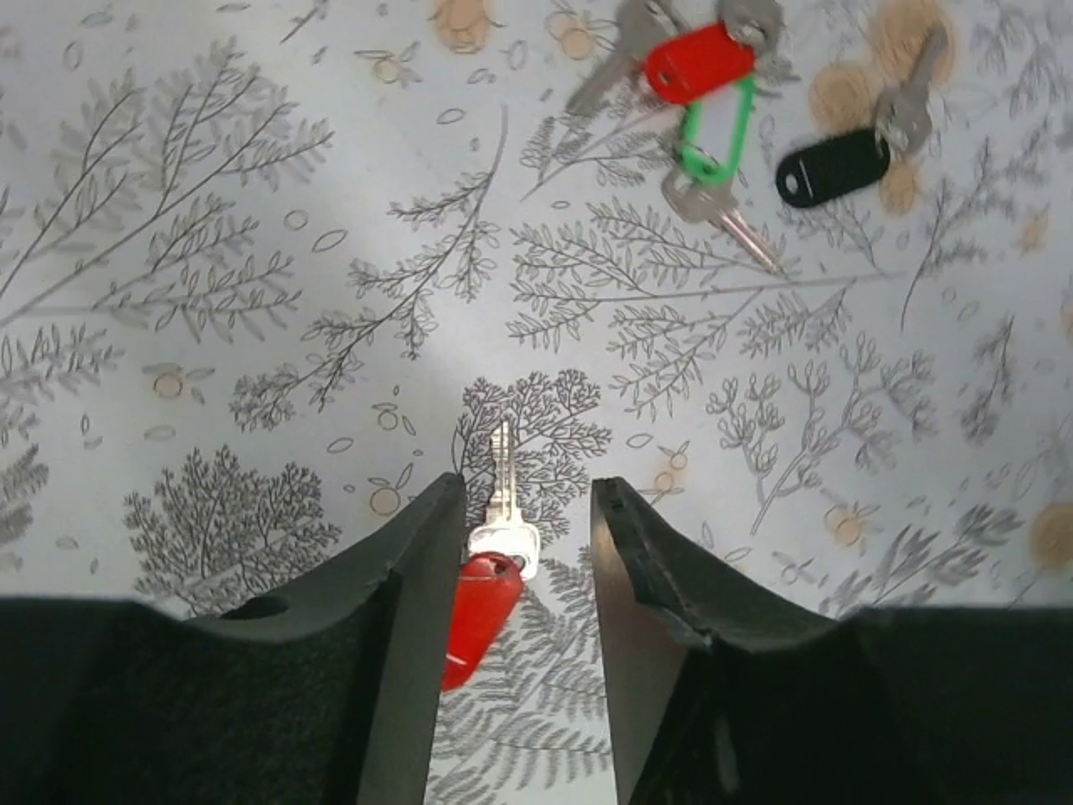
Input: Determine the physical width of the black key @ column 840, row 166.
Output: 2.1 centimetres.
